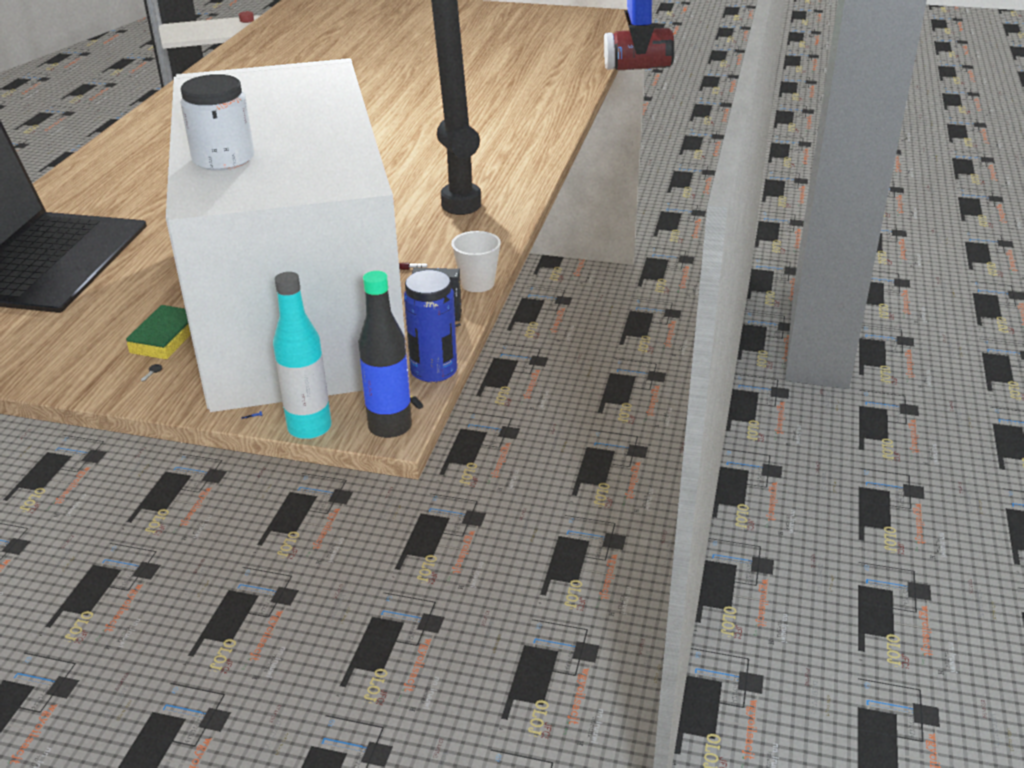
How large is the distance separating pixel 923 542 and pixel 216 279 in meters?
1.664

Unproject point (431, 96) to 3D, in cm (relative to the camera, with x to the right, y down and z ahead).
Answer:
(-17.9, -63.8, 247.4)

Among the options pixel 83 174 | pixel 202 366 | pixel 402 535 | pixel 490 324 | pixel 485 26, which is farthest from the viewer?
pixel 485 26

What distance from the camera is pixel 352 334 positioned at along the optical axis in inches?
59.89

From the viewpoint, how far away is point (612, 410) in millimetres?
2798

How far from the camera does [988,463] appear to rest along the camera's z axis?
2.610 metres

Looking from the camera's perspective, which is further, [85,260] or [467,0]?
[467,0]

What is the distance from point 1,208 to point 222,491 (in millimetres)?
882

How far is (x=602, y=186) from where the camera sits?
3267mm

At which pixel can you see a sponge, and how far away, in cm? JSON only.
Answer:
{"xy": [160, 333], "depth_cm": 165.6}

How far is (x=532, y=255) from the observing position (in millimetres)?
3446

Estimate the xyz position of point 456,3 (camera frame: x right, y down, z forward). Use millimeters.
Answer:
(-90, -617, 1807)

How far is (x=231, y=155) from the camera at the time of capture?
1471 millimetres

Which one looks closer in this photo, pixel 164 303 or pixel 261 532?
pixel 164 303

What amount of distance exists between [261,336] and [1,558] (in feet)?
4.166

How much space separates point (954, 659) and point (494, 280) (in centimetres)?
117.1

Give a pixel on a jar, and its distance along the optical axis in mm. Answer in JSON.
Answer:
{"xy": [430, 326], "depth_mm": 1528}

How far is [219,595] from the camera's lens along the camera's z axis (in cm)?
230.6

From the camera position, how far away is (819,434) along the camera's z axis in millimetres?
2708
